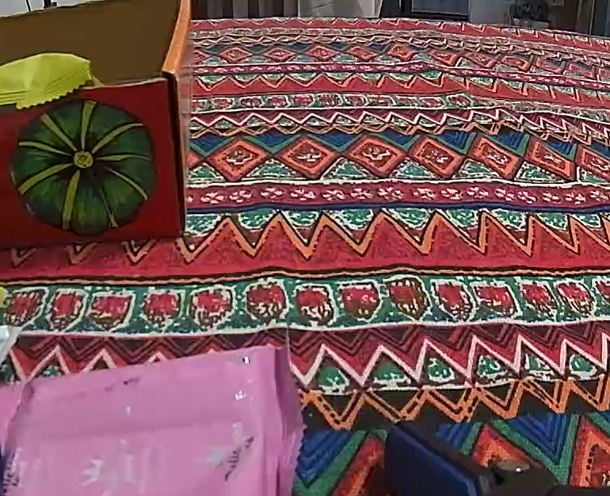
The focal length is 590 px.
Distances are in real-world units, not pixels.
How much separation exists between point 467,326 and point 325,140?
0.162m

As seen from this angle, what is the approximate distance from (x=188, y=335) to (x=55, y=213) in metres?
0.083

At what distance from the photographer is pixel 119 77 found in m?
0.413

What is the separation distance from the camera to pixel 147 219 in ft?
0.774

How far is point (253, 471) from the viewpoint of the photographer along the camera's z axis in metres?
0.111

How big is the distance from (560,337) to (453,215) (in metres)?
0.085

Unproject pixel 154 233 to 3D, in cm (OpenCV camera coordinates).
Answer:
(-6.2, -0.6, 24.1)

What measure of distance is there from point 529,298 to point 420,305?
0.152ft

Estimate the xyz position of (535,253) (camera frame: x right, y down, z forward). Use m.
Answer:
(0.101, 0.001, 0.244)

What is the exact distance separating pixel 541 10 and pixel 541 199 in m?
3.802

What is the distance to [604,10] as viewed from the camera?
2.033 metres

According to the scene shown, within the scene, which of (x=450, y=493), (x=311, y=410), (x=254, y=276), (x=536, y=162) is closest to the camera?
(x=450, y=493)

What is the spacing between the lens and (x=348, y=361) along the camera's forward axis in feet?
0.614

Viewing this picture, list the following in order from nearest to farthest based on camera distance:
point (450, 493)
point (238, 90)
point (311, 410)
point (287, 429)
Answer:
point (450, 493) < point (287, 429) < point (311, 410) < point (238, 90)

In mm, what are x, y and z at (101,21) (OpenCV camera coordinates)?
(-141, -168, 388)

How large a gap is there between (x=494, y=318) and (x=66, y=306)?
0.158 metres

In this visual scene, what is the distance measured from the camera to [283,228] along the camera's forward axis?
9.90 inches

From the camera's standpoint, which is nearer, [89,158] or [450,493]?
[450,493]

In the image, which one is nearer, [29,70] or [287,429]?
[287,429]

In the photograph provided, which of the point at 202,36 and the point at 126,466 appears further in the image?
the point at 202,36

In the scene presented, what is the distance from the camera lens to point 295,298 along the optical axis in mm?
212

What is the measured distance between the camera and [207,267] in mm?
228

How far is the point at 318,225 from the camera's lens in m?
0.255
